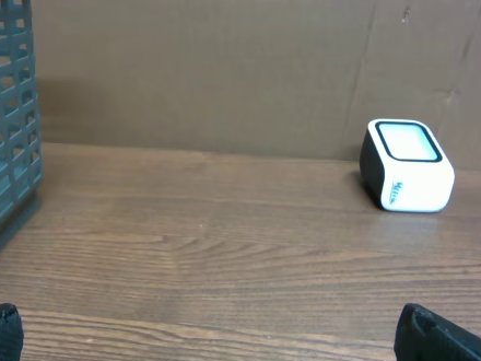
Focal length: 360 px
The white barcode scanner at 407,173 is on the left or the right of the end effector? Right!
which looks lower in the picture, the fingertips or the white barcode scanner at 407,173 The fingertips.
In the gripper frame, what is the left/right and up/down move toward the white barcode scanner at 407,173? 0.252 meters right, 0.093 meters down.
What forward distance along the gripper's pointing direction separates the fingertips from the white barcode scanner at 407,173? 0.337 meters forward.
